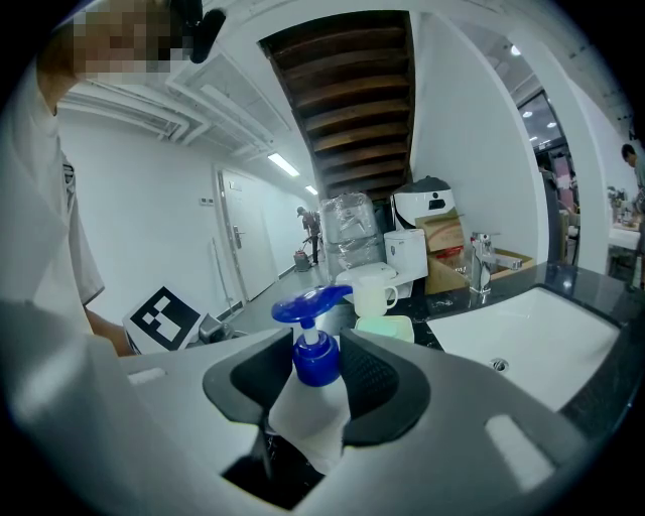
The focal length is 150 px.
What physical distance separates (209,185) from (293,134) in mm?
1462

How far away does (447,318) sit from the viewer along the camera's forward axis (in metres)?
0.28

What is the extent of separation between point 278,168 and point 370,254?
121.30 inches

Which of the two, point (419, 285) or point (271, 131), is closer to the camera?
point (419, 285)

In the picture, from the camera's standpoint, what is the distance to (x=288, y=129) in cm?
176.5

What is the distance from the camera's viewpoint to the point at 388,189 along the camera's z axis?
219.1 centimetres

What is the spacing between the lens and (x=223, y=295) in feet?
5.39

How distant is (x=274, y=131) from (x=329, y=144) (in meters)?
0.99

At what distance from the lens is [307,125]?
1359 millimetres

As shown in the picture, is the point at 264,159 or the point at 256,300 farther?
the point at 264,159

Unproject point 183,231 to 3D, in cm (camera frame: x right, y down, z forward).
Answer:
(-144.6, -23.5, 127.1)

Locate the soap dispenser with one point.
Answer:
(313, 355)

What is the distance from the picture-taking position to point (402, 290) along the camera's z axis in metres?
1.08

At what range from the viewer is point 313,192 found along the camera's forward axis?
14.526 feet

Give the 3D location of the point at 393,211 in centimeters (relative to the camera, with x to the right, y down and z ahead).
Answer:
(71.5, -42.2, 139.8)

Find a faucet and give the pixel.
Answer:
[480,264]

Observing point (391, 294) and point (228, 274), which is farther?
point (228, 274)

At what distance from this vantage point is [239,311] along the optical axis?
179.4cm

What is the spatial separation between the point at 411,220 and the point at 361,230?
44.1cm
